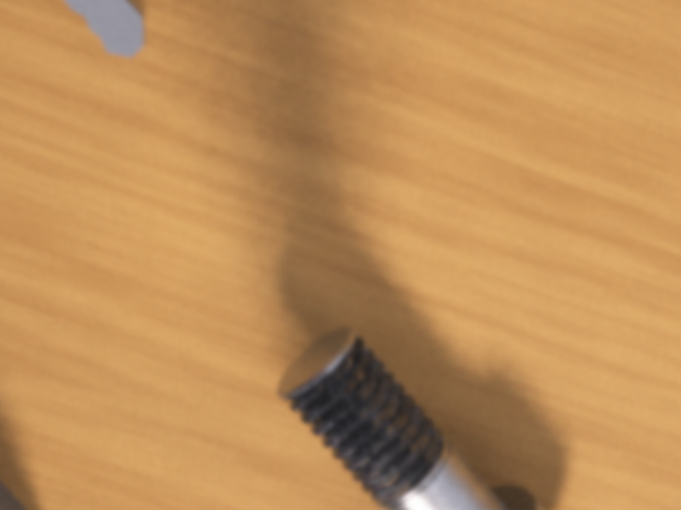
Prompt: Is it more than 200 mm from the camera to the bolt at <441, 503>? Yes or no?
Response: No.

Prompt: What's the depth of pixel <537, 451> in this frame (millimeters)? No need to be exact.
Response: 155 mm.

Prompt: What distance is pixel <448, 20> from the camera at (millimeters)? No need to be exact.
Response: 135 mm.

